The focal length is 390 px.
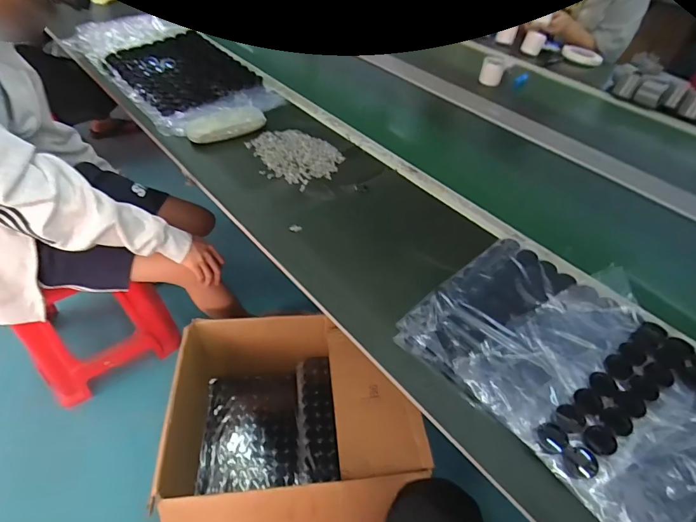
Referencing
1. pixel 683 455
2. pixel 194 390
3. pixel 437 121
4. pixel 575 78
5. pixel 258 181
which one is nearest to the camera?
pixel 683 455

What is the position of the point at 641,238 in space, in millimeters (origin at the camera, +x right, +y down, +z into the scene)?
(798, -61, 1071)

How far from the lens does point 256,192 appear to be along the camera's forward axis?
27.49 inches

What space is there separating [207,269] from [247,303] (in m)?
0.462

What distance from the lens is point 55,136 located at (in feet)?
3.213

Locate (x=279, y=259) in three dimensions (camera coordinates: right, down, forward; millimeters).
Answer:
(-106, -2, 611)

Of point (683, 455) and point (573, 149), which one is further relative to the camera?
point (573, 149)

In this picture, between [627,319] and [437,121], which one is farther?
[437,121]

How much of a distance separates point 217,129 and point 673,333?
804 millimetres

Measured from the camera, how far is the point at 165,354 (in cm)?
120.3

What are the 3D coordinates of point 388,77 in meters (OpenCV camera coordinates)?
(0.171, -0.767, 1.645)

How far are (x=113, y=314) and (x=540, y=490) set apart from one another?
158.3 cm

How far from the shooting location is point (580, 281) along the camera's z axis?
556mm

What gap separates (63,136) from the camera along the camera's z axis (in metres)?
0.999

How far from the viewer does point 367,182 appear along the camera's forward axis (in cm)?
72.5

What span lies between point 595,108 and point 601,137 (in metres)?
0.097

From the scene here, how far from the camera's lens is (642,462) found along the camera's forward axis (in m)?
0.405

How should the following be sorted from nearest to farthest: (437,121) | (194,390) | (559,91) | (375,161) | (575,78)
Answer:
(375,161) < (194,390) < (575,78) < (559,91) < (437,121)

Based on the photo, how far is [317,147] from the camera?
782 mm

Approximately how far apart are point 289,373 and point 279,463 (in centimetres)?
24.3

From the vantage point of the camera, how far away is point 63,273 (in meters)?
0.815

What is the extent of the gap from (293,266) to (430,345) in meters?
0.236

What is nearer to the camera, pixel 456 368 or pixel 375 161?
pixel 456 368
